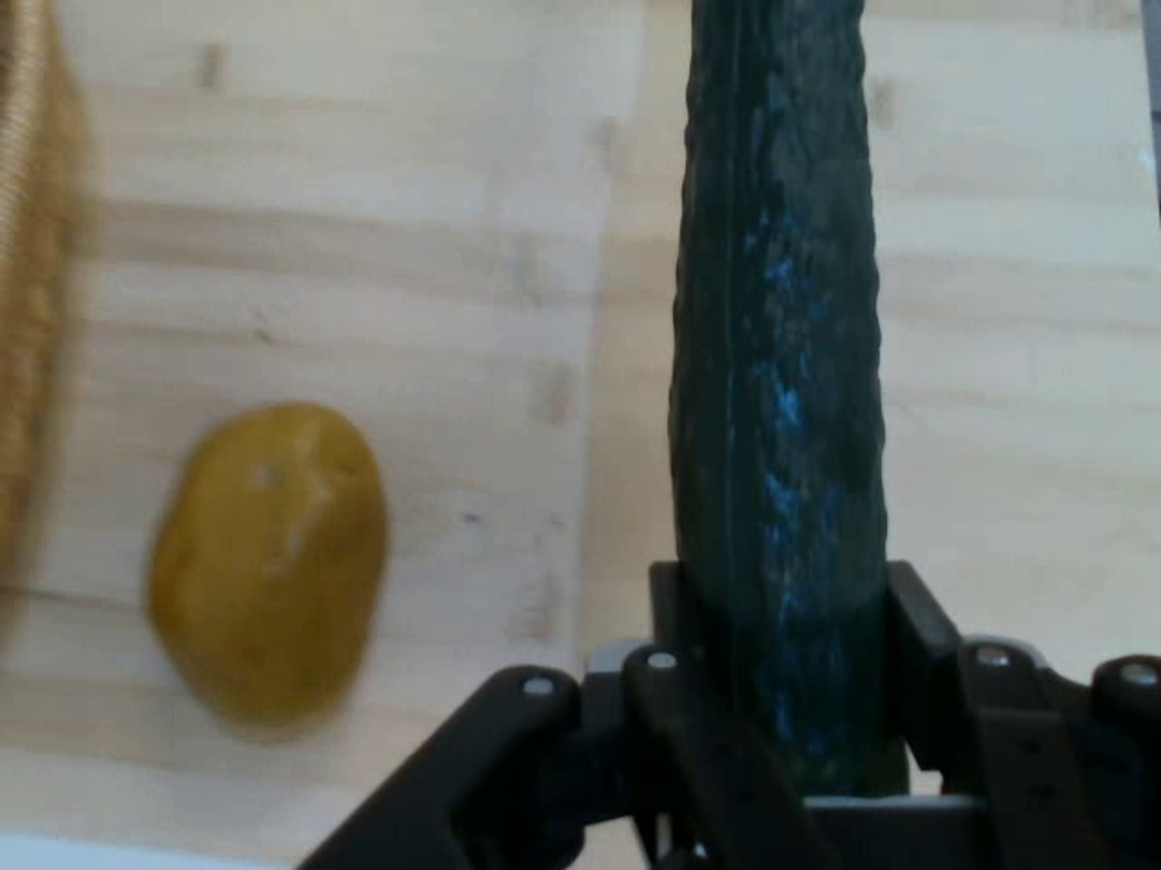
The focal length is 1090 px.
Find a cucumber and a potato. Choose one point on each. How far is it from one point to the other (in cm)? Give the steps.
Cucumber: at (780, 397), depth ≈ 15.8 cm
Potato: at (267, 557), depth ≈ 29.5 cm
Offset across the image ≈ 11.9 cm
Depth offset = 29.5 − 15.8 = 13.7 cm
Distance = √(offset across the image² + depth offset²) = √(11.9² + 13.7²) = 18.1 cm
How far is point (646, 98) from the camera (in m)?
0.40
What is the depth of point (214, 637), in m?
0.29
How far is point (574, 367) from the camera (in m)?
0.36
